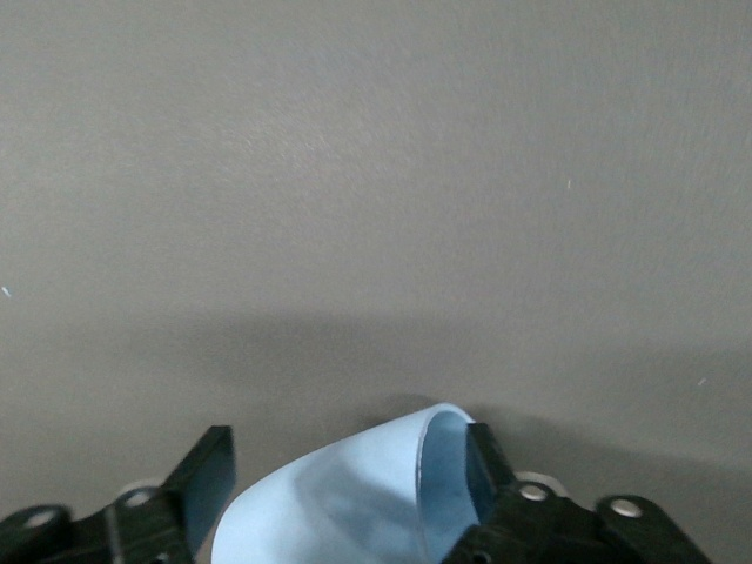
- Work out how far the light-blue cup at column 341, row 507 is from the camera's viewpoint. [centimetres] Leave out the unit.
= 14.5
- How far left/right must the TCP travel to sit in line with the light-blue cup at column 341, row 507? [centimetres] Leave out the unit. Positive means right.
= -0.2
